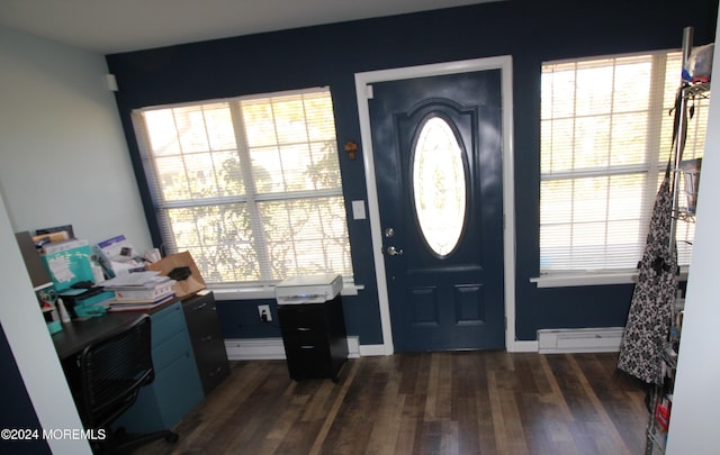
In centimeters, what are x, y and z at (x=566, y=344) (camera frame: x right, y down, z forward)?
(155, 88, 262)

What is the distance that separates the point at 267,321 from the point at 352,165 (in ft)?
4.90

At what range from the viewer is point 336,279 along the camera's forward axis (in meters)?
2.60

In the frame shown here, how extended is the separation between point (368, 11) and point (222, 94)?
121cm

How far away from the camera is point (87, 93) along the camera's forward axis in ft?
8.23

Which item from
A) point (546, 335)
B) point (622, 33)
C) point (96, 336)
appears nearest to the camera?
point (96, 336)

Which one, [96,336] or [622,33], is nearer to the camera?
[96,336]

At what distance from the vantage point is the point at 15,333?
991 mm

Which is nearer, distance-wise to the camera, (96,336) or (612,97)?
(96,336)

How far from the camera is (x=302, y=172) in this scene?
269 centimetres

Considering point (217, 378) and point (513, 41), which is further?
point (217, 378)

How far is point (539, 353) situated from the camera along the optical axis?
2.66 meters

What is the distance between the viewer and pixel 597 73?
226 centimetres

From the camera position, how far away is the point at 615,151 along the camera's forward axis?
2346mm

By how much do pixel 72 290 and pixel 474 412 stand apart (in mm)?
2571

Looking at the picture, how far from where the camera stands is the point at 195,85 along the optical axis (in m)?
2.61

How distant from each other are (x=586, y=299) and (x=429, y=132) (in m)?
1.68

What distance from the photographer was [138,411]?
216cm

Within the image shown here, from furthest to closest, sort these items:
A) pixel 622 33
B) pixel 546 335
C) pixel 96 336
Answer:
pixel 546 335 > pixel 622 33 > pixel 96 336

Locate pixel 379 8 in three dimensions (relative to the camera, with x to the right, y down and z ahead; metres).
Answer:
(0.12, -1.38, 2.20)

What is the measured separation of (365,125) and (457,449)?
6.86 feet

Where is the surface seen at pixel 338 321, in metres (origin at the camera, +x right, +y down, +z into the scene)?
(-0.17, 0.72, 2.65)

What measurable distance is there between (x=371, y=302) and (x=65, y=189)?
2262 millimetres
